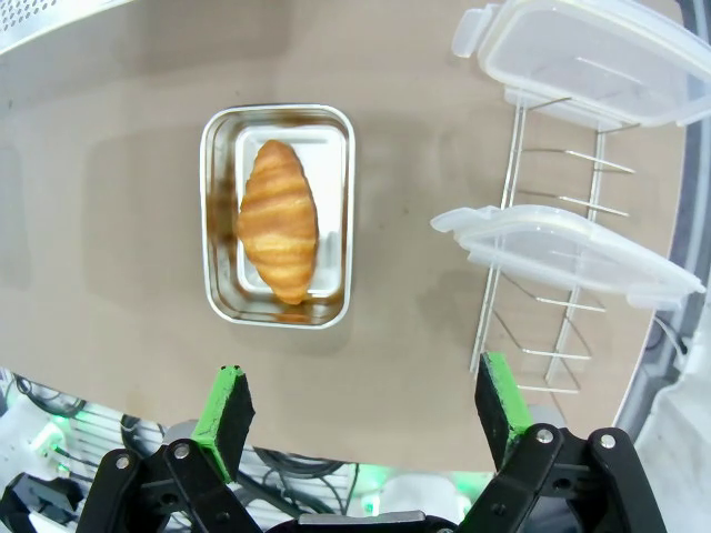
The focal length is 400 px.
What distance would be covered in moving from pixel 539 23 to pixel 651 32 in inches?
2.92

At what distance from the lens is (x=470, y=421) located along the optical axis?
16.53 inches

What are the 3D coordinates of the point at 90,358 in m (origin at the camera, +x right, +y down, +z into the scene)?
(-0.343, 0.108, 0.439)

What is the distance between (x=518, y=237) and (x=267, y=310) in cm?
24.2

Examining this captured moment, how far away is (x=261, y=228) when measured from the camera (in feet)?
1.082

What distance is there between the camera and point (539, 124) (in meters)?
0.332

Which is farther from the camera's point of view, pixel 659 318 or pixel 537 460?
pixel 659 318

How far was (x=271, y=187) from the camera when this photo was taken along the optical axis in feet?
1.083

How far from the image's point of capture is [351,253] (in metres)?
0.346

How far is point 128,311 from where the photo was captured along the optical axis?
16.32 inches

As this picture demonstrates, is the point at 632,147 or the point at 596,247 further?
the point at 632,147

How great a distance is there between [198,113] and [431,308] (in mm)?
297

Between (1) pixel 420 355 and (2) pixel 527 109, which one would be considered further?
(1) pixel 420 355

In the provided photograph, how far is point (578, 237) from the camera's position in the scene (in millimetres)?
201

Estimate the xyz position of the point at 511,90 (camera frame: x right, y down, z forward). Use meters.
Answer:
(0.136, -0.161, 0.312)

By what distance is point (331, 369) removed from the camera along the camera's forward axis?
41.3 cm

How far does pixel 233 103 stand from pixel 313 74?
8.0cm
